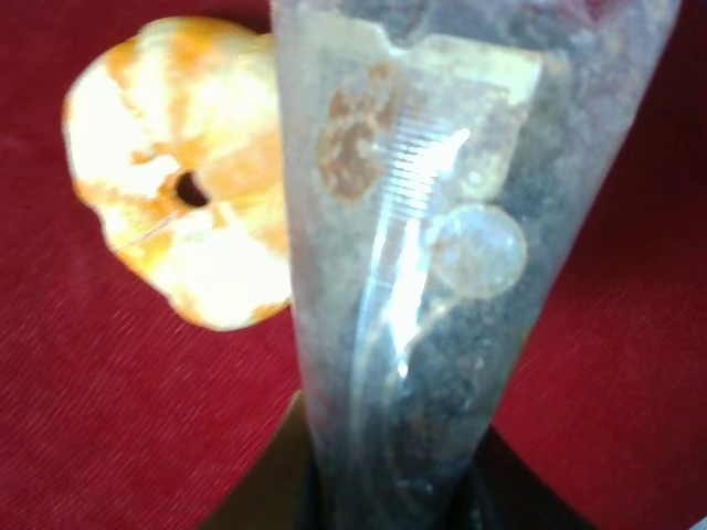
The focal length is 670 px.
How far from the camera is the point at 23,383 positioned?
10.03 inches

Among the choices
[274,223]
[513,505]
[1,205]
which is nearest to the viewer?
[513,505]

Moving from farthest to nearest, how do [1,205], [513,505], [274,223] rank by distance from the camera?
[1,205] > [274,223] > [513,505]

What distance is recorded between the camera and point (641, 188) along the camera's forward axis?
0.800ft

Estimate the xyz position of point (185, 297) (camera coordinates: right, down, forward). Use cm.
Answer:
(-5.7, 1.0, 22.0)

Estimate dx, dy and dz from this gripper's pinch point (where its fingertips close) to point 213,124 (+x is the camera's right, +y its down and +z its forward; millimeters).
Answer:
(-45, -72, 70)

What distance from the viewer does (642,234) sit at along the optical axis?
0.813ft

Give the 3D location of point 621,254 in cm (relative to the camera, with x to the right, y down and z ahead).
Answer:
(9.7, -0.5, 24.9)

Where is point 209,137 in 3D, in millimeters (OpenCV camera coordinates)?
(-44, -38, 196)

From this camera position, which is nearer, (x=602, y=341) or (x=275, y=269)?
(x=275, y=269)

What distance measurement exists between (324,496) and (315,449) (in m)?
0.010

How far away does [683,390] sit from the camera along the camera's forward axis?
261mm

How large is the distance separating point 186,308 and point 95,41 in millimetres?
95

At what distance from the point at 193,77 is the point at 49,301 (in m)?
0.110

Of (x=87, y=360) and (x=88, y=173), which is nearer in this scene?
(x=88, y=173)

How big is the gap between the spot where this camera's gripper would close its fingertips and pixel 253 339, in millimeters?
136

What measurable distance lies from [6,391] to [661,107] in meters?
0.261

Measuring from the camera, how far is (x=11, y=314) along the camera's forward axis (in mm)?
248

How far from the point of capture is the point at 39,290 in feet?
0.806

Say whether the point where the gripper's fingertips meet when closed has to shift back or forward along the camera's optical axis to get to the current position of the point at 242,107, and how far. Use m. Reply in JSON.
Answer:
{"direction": "forward", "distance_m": 0.066}

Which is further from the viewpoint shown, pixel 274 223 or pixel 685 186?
pixel 685 186

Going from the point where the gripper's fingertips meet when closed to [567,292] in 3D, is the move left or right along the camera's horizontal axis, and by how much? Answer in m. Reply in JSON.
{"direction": "right", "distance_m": 0.074}

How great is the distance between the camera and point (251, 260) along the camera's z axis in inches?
8.18

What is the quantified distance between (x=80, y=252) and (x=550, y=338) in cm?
17.7

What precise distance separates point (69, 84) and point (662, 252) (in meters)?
0.218

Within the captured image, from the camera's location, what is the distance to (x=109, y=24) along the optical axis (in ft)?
0.740

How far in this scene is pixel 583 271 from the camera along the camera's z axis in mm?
250
